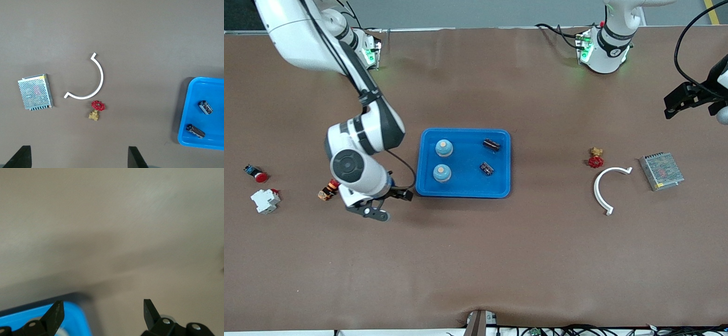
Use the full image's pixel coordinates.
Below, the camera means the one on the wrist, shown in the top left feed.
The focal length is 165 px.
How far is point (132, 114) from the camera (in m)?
0.633
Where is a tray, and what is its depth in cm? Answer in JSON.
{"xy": [190, 112], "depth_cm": 61.5}
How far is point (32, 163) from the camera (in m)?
0.693
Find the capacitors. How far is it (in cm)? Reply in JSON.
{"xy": [205, 107], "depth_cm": 57.9}
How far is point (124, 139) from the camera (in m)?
0.654
